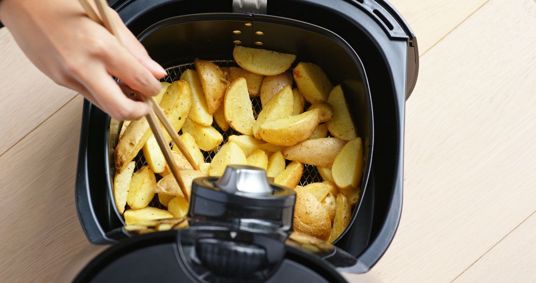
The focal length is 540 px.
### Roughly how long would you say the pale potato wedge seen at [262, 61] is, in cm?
6.2 centimeters.

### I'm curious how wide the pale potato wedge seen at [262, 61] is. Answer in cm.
2.6 centimeters.

